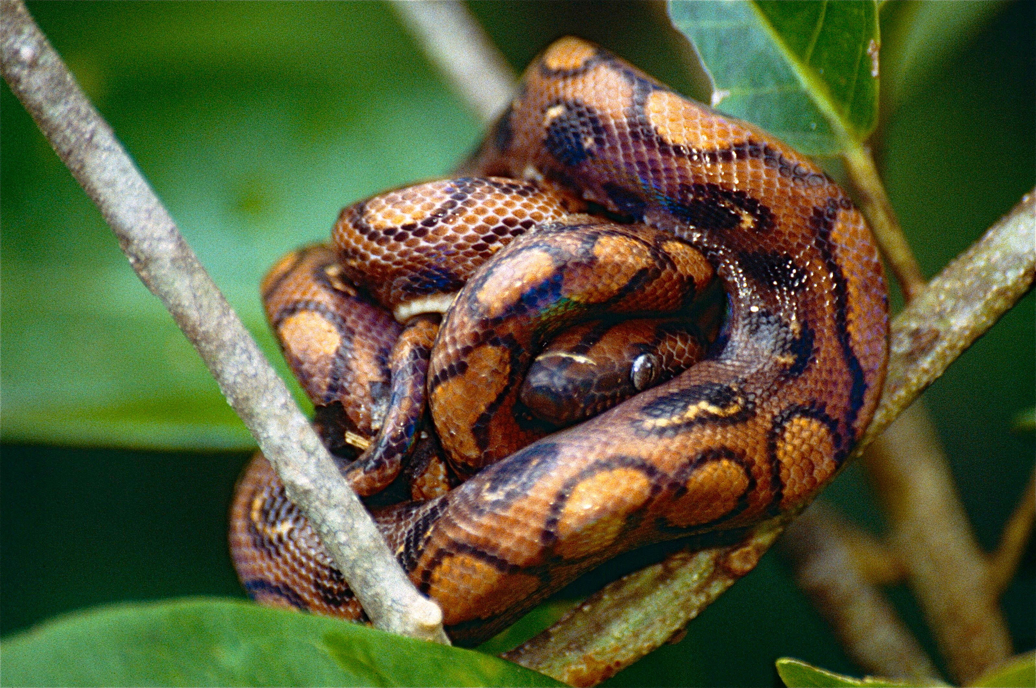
Estimate, in the real 3D scene, the distance from the thin twig at pixel (883, 220) to point (462, 385). Reply in plain English.
distance from the thin twig at pixel (883, 220) to point (462, 385) is roughly 13 centimeters
Is the thin twig at pixel (883, 220) out past 15 centimeters from the camera? (yes/no)
yes
Between point (574, 370) and point (487, 537), what's the distance? Reply in plain English.
The Euclidean distance from point (574, 370) to point (487, 537) measures 5 centimeters.
